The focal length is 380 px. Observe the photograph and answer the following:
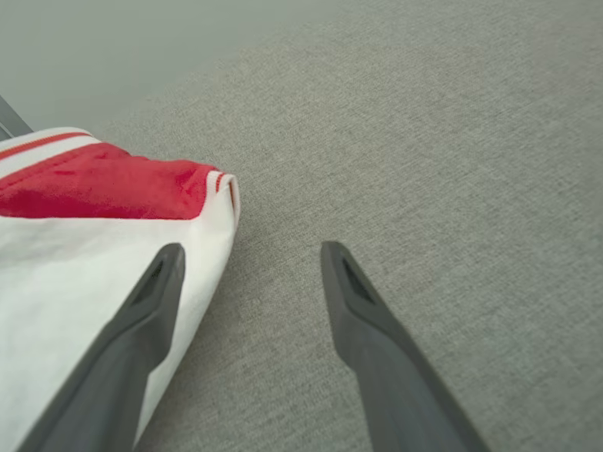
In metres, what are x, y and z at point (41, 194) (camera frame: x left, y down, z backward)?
(0.099, -0.012, -0.130)

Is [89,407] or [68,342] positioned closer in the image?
[89,407]

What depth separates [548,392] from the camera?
12.3 cm

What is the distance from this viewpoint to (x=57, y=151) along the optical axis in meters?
0.143

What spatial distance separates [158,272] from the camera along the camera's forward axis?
91 millimetres

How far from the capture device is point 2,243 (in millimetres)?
120

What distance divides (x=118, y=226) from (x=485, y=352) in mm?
137

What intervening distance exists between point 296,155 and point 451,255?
0.308 feet

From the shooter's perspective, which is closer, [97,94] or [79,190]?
[79,190]

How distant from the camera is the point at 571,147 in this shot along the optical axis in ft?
0.578

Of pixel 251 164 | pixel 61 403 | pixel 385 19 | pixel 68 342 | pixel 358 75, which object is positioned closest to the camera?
pixel 61 403

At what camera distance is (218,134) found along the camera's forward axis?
0.242 meters

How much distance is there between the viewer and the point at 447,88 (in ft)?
0.717

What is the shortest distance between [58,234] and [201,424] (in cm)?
8.8

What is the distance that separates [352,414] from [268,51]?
278mm

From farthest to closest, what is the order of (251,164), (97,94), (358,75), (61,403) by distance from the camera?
(97,94)
(358,75)
(251,164)
(61,403)

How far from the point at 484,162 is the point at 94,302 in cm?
17.1

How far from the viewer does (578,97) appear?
0.194 m

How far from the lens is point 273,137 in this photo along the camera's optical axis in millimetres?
224

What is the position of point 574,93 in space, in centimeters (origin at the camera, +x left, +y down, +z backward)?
(-12.8, -6.3, -19.7)

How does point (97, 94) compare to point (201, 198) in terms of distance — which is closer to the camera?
point (201, 198)

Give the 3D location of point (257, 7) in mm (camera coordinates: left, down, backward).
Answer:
(70, -351, -596)

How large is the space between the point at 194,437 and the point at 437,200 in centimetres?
13.4
